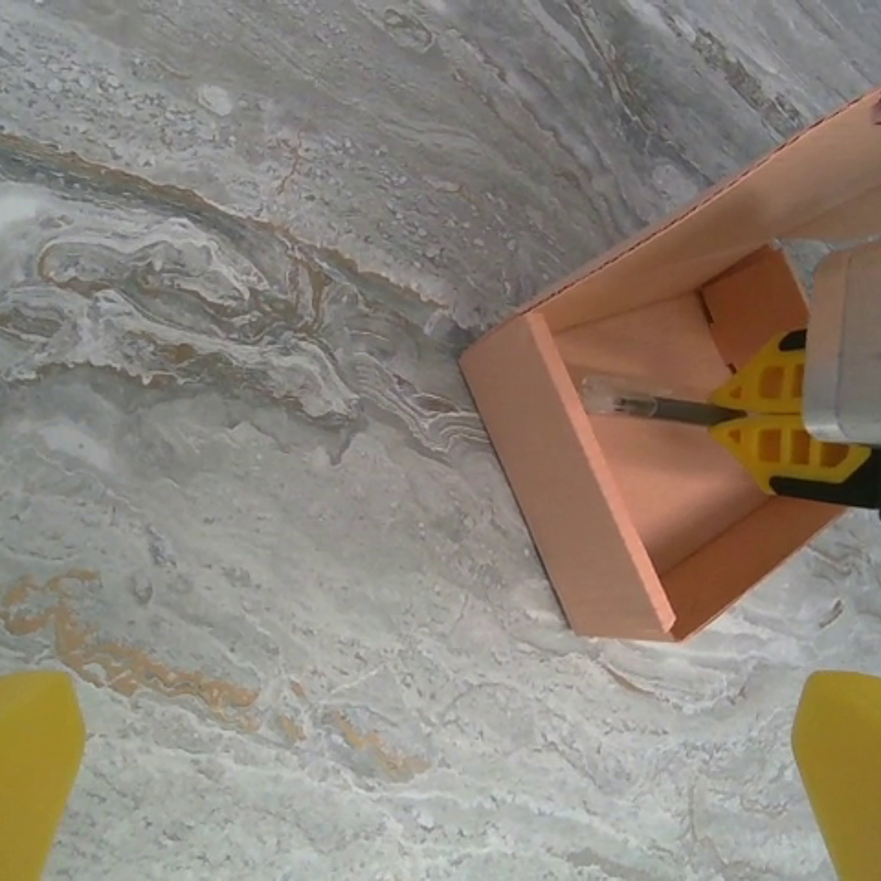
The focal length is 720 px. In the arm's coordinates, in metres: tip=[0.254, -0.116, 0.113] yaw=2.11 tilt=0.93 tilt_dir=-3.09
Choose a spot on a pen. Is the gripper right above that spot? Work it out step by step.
Pen: at (646, 401)
Going straight down, the gripper lands at: (212, 705)
Offset right in the picture ≈ 0.135 m
Offset up in the picture ≈ 0.100 m
Picture right, in the arm's axes = (cos(yaw), sin(yaw)) = (cos(2.11), sin(2.11)) = (-0.513, 0.858)
Picture up, in the arm's axes = (-sin(yaw), cos(yaw)) = (-0.858, -0.513)
Move = offset right × picture right + offset up × picture up = 0.135 × (-0.513, 0.858) + 0.100 × (-0.858, -0.513) = (-0.155, 0.065) m
Goal = tip + move = (0.254, -0.116) + (-0.155, 0.065) = (0.099, -0.051) m
Distance to move = √((-0.155)² + 0.065²) = 0.168 m
Lined up (within 0.02 m)? 0.168 ≥ 0.02, so no
